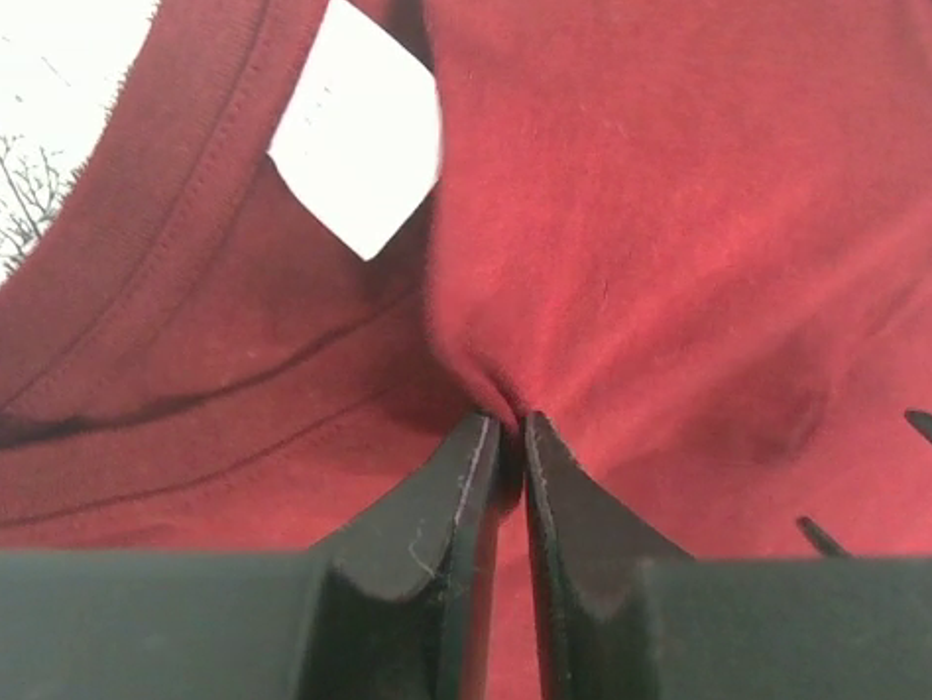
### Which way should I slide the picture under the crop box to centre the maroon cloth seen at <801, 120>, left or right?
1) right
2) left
2)

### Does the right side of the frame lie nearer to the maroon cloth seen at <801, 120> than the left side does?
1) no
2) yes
2)

